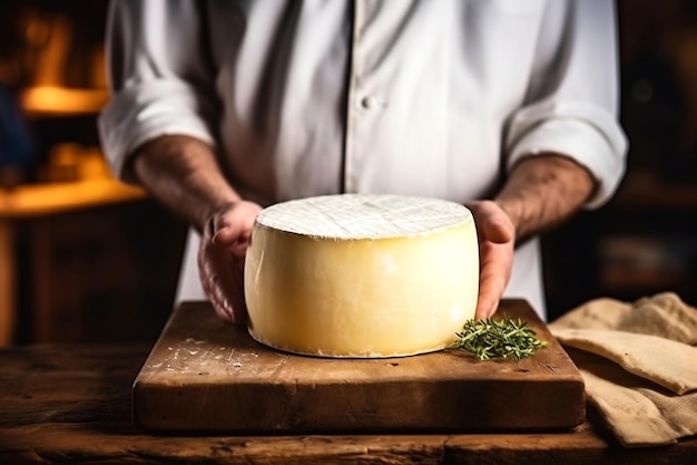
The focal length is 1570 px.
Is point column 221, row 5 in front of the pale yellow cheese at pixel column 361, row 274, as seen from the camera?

no

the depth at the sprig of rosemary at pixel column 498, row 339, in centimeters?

Close to 152.7 centimeters.

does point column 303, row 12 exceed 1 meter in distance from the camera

yes

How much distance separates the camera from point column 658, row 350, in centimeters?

Approximately 157.6 centimeters.

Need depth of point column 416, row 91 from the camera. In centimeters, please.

It's roughly 192.3 centimeters from the lens.

